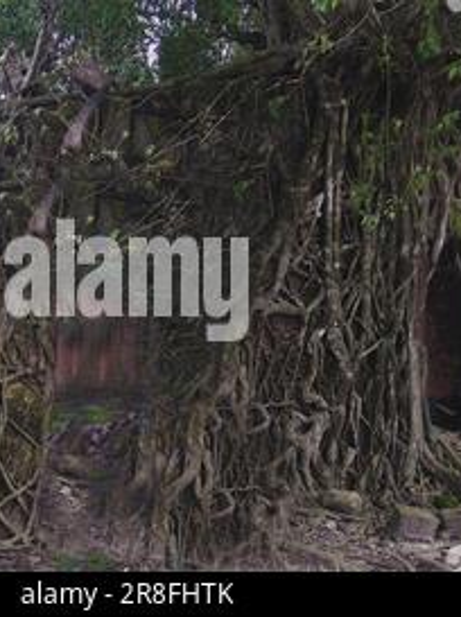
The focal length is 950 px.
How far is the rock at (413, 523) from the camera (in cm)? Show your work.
Edges: (393, 522), (440, 522)
Physical size: about 25.4 cm
Size in pixels = 440 - 393 = 47 px
Distance from the camera = focal length * physical size / size in pixels = 950 * 25.4 / 47 = 513.4 cm
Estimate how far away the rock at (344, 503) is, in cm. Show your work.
Edges: (320, 498), (364, 505)
Physical size: about 24.1 cm
Size in pixels = sqrt((364 - 320)^2 + (505 - 498)^2) = 45 px
Distance from the camera = focal length * physical size / size in pixels = 950 * 24.1 / 45 = 508.8 cm
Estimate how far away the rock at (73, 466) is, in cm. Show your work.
Edges: (50, 461), (91, 470)
Physical size: about 25.7 cm
Size in pixels = sqrt((91 - 50)^2 + (470 - 461)^2) = 42 px
Distance from the camera = focal length * physical size / size in pixels = 950 * 25.7 / 42 = 581.3 cm
